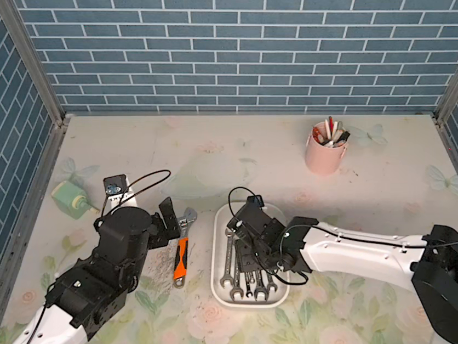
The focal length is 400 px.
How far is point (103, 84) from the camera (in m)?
1.19
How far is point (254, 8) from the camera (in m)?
1.00
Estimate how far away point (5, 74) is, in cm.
99.0
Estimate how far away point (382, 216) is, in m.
1.01
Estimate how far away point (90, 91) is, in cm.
120.6
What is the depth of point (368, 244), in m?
0.56
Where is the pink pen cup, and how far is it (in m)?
(322, 157), 1.036 m
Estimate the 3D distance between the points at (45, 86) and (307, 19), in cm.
75.5
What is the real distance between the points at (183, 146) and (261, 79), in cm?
29.6
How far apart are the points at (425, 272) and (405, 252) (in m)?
0.04
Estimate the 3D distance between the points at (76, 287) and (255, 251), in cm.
33.4
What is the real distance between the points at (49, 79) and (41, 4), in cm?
24.4
